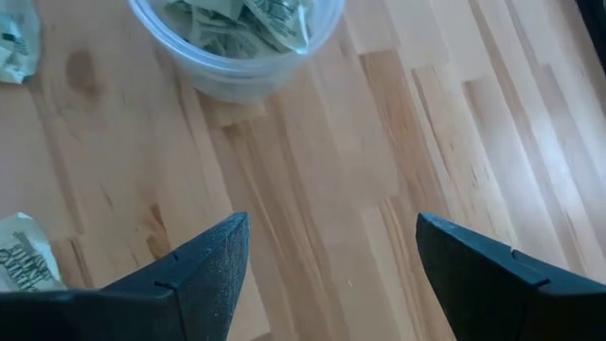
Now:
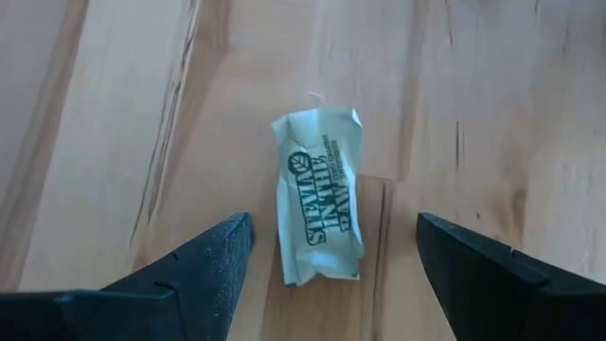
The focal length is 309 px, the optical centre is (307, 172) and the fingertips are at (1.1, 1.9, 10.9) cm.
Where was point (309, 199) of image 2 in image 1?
[16, 273]
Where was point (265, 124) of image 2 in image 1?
out of view
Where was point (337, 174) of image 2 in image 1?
[31, 250]
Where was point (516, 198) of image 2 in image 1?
[154, 210]
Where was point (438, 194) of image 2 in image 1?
[107, 228]
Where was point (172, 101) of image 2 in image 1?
out of view
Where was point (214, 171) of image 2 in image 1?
out of view
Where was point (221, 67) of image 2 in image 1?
out of view
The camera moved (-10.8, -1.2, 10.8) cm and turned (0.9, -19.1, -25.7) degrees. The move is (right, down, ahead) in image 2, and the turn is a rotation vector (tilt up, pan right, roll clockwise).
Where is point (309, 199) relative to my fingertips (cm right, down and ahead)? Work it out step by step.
Same point in image 1: (16, 273)
Lens distortion: small
Without the rotation = (16, 273) rotated by (-0.9, 19.1, 25.7) degrees = (154, 168)
Shift in x = 154 - 309 = -155 px
Pixels from centre = 154 - 307 = -153 px
Depth = (focal length * move right - pixels from centre * move ahead) / shift = (309 * (-10.8) - (-153) * 10.8) / (-155) = (-3337.2 - (-1652.4)) / (-155) = -1684.8 / (-155) = 10.9 cm
Right of the camera = (x - centre x) * depth / focal length = (309 - 307) * 10.9 / 309 = 0.1 cm
Down from the camera = (y - centre y) * depth / focal length = (199 - 172) * 10.9 / 309 = 1.0 cm
Offset = (right, down, depth) - fingertips = (0.1, 1.0, 10.9) - (1.1, 1.9, 10.9) = (-1.0, -0.9, 0.0) cm
Between the fingers? yes
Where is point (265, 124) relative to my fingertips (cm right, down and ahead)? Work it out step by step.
Same point in image 1: out of view, so can't triangulate
Depth ≈ 11.5 cm
Right of the camera = (x - centre x) * depth / focal length = (265 - 307) * 11.5 / 309 = -1.6 cm
Down from the camera = (y - centre y) * depth / focal length = (124 - 172) * 11.5 / 309 = -1.8 cm
Offset = (right, down, depth) - fingertips = (-1.6, -1.8, 11.5) - (1.1, 1.9, 10.9) = (-2.7, -3.7, 0.6) cm
Between the fingers? no
